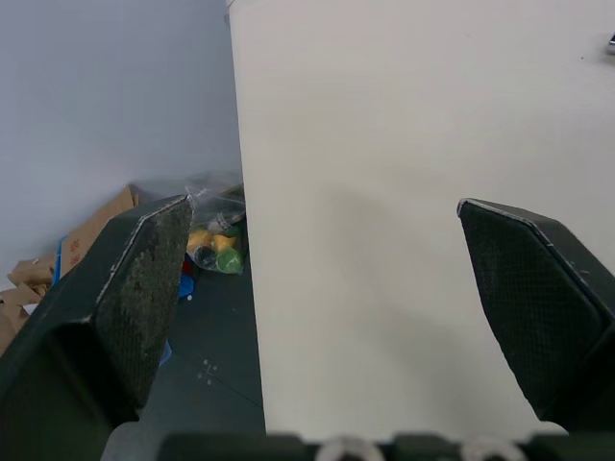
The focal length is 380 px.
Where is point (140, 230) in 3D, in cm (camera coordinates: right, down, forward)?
(-3.1, 0.0, 7.0)

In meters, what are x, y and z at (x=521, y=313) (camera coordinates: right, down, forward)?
(0.042, 0.016, 0.073)

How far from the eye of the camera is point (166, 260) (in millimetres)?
81

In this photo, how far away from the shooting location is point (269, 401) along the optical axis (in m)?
0.162

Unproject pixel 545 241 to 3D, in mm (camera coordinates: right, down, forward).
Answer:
(43, 2, 68)

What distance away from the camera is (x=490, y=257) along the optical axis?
0.280ft

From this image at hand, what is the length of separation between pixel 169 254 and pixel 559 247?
7.7 cm

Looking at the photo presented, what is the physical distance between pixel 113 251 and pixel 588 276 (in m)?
0.079

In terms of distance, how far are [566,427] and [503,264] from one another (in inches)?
1.22

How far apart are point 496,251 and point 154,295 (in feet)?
0.238

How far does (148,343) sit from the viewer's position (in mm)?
70

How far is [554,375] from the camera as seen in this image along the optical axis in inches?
2.53

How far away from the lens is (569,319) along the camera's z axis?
6.1 centimetres

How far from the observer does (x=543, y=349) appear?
6.7 cm

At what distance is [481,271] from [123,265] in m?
0.077

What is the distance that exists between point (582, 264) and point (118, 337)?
0.078 meters

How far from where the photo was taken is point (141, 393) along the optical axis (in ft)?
0.222

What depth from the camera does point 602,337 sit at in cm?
5.5
